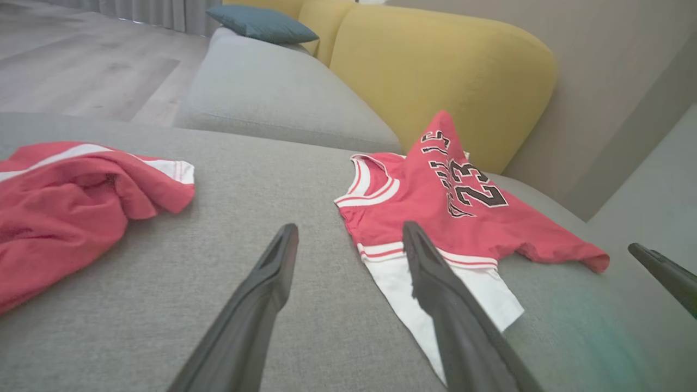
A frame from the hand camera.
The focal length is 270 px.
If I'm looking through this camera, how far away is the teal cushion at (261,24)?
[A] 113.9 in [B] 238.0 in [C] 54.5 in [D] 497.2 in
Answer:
[C]
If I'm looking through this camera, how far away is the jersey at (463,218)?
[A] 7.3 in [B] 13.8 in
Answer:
[B]
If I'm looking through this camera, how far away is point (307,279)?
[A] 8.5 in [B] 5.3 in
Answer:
[A]
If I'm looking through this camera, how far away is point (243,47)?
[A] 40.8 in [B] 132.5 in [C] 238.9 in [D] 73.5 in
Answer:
[A]
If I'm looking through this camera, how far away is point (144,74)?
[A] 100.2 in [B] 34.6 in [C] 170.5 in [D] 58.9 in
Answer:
[D]
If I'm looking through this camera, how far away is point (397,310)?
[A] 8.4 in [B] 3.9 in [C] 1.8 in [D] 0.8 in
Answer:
[A]
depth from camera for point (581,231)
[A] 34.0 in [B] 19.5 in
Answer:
[B]
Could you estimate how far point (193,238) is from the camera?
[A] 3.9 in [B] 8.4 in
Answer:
[B]
